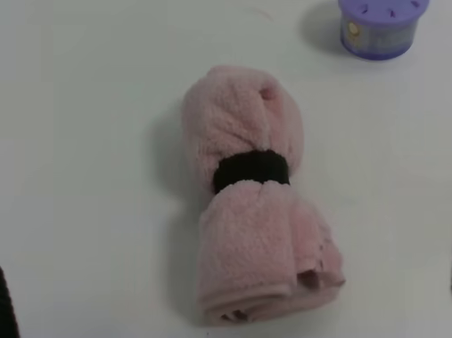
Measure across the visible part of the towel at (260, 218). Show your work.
True size ≈ 16.7 cm
Endpoints: (239, 67), (275, 317)
Size in pixels = sqrt((275 - 239)^2 + (317 - 67)^2) = 253 px
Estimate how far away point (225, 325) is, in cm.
34.8
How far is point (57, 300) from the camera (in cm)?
37.1
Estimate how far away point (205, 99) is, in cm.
37.0
